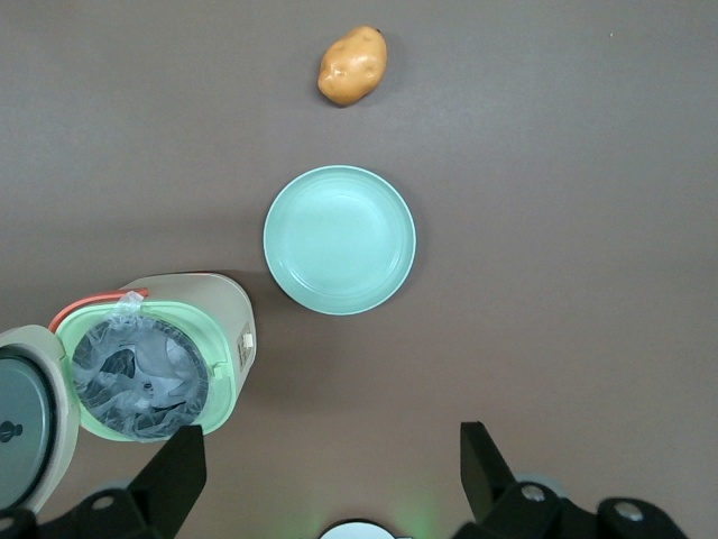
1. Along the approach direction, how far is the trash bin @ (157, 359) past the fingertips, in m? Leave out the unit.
0.272
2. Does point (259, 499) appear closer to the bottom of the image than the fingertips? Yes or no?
Yes.
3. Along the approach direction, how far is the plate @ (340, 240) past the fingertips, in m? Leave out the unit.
0.437
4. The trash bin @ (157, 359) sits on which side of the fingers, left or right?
left
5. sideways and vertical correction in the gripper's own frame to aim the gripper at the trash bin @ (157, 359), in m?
left by 0.200, down by 0.073
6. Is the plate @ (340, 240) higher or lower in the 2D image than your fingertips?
Higher.
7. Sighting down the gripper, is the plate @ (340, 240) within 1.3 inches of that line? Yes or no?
No.
